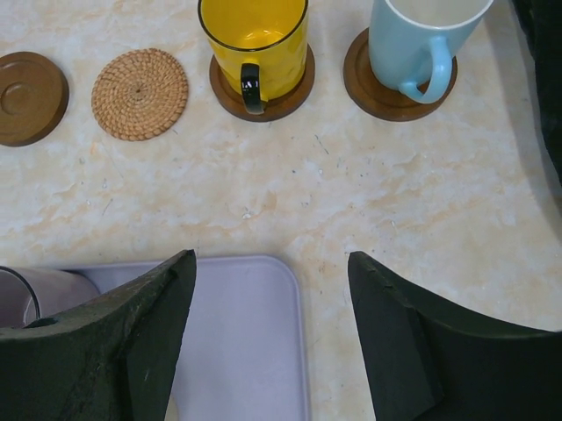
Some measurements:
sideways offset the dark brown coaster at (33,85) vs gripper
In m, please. 0.268 m left.
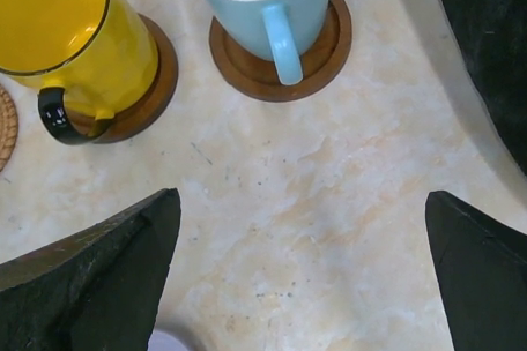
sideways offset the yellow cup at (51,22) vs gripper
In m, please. 0.183 m left.
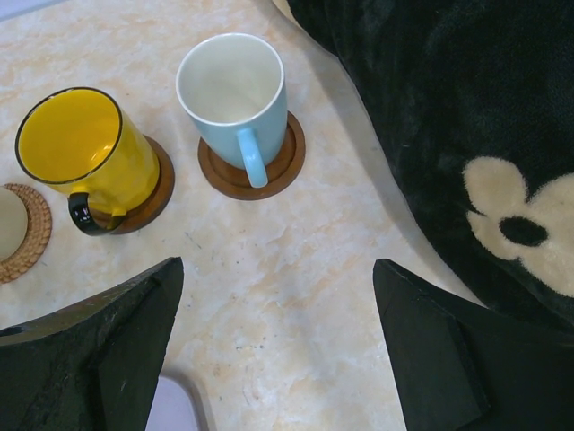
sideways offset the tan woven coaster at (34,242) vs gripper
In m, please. 0.248 m left.
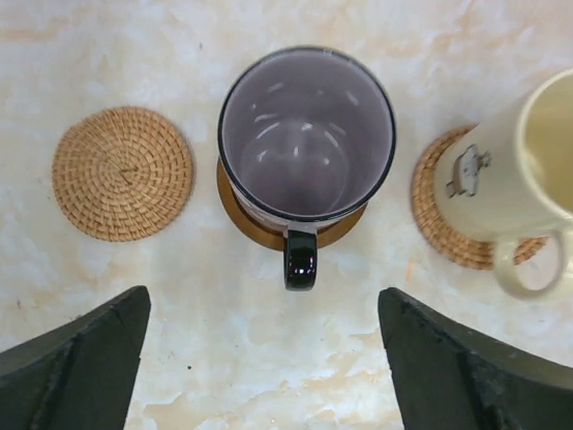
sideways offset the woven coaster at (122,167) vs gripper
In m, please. 0.100 m left.
